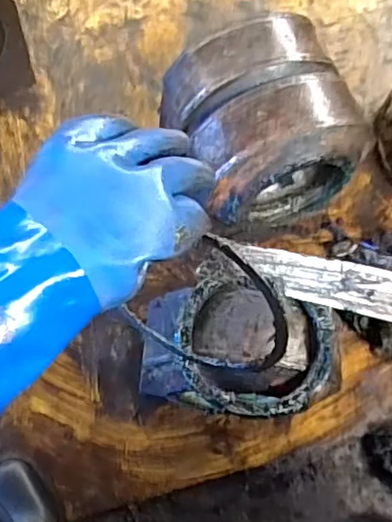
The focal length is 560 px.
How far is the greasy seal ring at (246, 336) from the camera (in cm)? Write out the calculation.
Edges: (218, 249), (218, 412)
Actual size ≈ 16.0 cm
Size in the image = 412 − 249 = 163 px
Depth = focal length × actual size ÷ size in the image = 560 × 16.0 ÷ 163 = 55.0 cm
